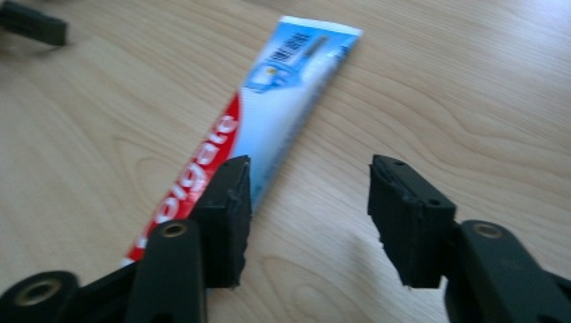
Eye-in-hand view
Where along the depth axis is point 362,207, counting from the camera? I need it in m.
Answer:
0.147 m
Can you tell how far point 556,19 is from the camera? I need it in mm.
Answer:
190 mm
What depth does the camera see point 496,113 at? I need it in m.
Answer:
0.162 m
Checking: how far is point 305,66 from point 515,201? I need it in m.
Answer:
0.127 m
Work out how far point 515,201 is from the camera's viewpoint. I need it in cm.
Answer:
13.8 cm
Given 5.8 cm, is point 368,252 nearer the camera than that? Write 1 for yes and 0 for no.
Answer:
0
